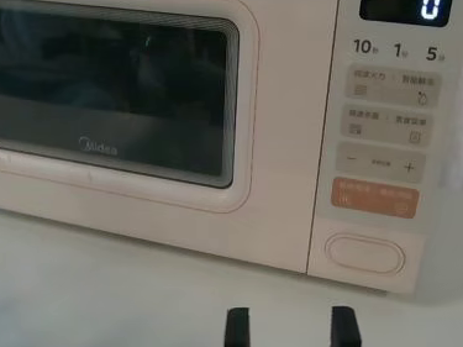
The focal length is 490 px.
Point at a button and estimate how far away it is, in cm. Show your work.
Location: (366, 253)
Endpoints: (324, 247), (404, 260)
Apparent size = sqrt((404 - 324)^2 + (260 - 247)^2) = 81 px
True size: about 5.8 cm
Depth = focal length * true size / apparent size = 490 * 5.8 / 81 = 35.1 cm
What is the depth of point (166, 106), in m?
0.362
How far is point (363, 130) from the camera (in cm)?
32.3
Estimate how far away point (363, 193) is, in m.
0.339
